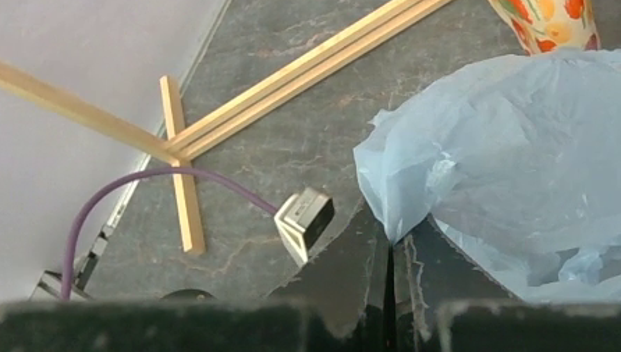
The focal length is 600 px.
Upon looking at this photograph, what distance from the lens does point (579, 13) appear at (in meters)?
0.407

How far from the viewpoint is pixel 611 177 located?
141mm

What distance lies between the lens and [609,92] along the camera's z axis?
5.71 inches

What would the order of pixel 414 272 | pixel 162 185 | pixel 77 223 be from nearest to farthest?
pixel 414 272 → pixel 162 185 → pixel 77 223

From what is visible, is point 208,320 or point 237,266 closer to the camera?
point 208,320

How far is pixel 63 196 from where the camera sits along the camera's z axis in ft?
2.888

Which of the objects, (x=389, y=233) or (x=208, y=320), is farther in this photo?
(x=389, y=233)

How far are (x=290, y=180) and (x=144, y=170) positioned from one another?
0.710 ft

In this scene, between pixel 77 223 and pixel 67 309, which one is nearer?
pixel 67 309

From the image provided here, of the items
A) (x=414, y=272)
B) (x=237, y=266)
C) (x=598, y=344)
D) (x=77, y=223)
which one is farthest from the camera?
(x=77, y=223)

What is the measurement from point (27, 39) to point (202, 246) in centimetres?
33.4

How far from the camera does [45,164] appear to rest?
0.845 metres

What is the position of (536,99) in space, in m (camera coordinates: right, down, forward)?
(0.057, -0.019, 0.143)

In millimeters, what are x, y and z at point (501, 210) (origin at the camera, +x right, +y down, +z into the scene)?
(46, 8, 140)

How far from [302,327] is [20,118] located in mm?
846

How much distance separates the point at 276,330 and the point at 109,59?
891 millimetres

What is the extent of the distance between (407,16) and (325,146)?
178 millimetres

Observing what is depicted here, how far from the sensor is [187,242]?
2.424 feet

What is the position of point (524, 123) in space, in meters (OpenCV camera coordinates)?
(0.052, -0.013, 0.139)

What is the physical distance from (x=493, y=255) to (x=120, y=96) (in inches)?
32.59

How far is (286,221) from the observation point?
1.639 ft

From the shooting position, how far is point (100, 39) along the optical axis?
33.40 inches

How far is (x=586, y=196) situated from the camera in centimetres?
14.1
